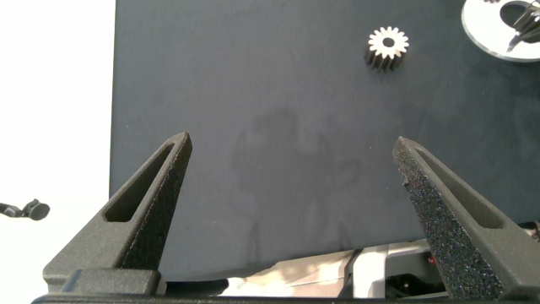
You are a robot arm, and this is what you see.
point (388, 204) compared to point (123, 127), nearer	Point (388, 204)
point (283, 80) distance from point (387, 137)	16 cm
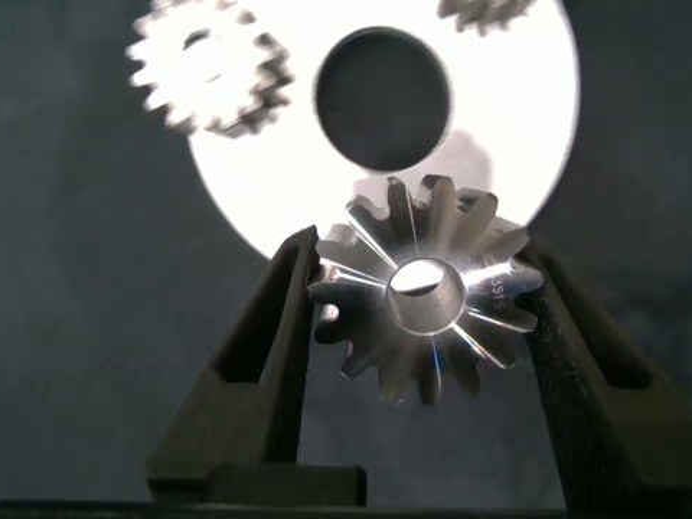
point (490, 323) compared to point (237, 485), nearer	Point (237, 485)
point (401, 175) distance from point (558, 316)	10 cm
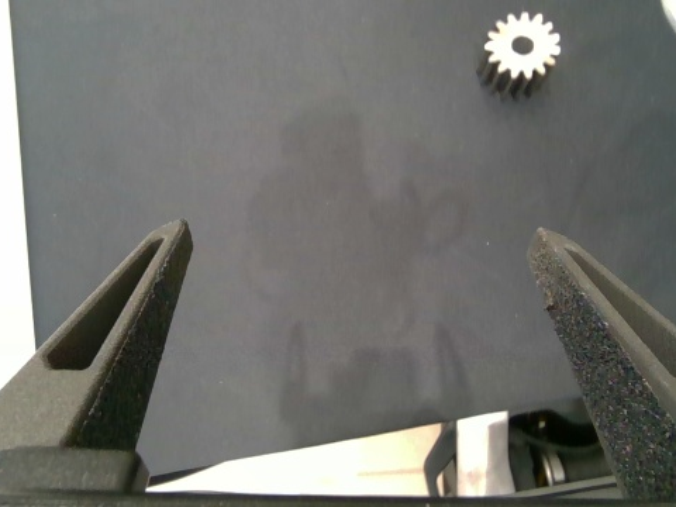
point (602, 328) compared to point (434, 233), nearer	Point (602, 328)
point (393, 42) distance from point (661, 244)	25 cm
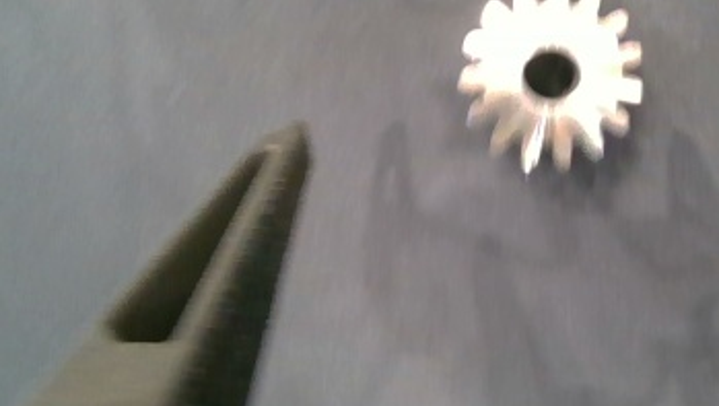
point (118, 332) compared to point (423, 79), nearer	Point (118, 332)
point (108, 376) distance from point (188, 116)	16 cm
